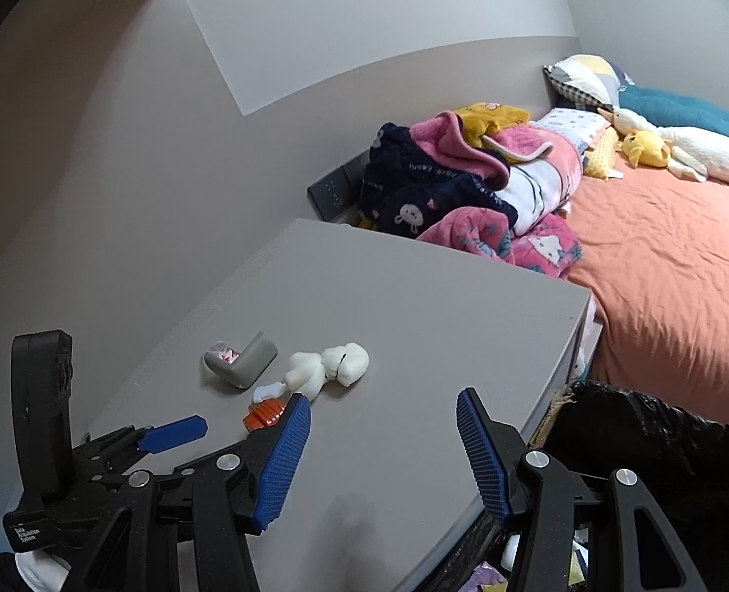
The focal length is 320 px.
**Question:** Is the spot at 647,361 farther from the camera than the spot at 216,350? (yes/no)
**Answer:** Yes.

**Question:** i need the depth for the spot at 371,382
Don't use digits.
**Answer:** Twenty-six centimetres.

**Question:** I want to know how far the spot at 419,518 is from the camera. Don't use digits.
**Answer:** Sixteen centimetres.

**Question:** What distance separates the spot at 605,376 from the camera? Don't use digits.
**Answer:** Fifty-six centimetres.

**Question:** the camera and the spot at 398,391 more than 42 centimetres apart? (yes/no)
**Answer:** No.

**Question:** What is the distance between the camera and the spot at 317,423? Don't use digits.
**Answer:** Twenty-five centimetres.

**Question:** Based on this photo, what's the distance between the spot at 647,361 and the spot at 605,376? Don't use digits.
**Answer:** Twelve centimetres.

